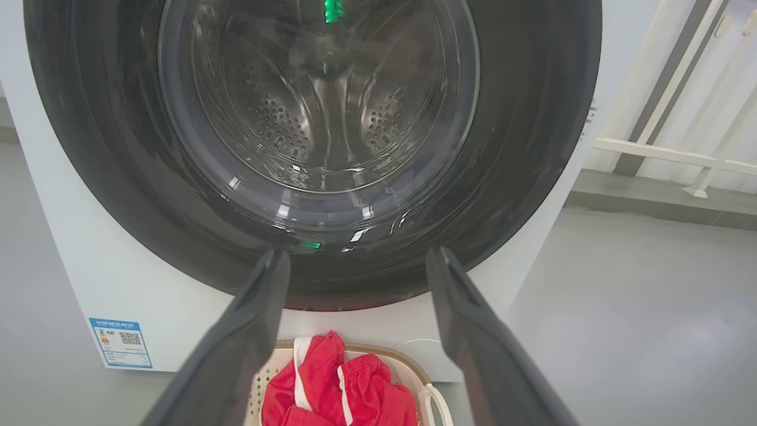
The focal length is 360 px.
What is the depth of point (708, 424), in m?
0.611
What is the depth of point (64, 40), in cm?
28.1
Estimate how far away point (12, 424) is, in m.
0.482
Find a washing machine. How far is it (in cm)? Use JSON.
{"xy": [192, 123], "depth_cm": 38.7}
